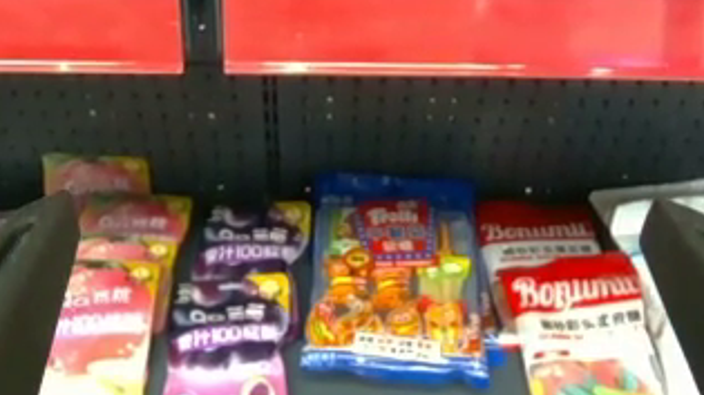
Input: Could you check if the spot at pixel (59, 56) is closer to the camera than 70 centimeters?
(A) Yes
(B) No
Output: (A)
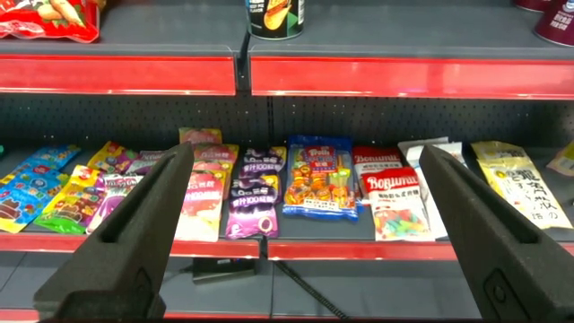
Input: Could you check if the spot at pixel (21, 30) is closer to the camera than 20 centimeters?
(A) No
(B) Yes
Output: (A)
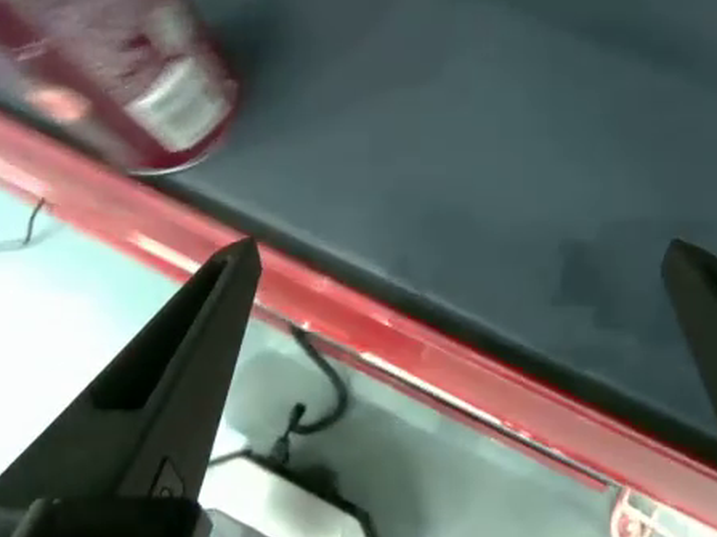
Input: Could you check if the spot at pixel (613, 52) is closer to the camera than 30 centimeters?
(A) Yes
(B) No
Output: (A)
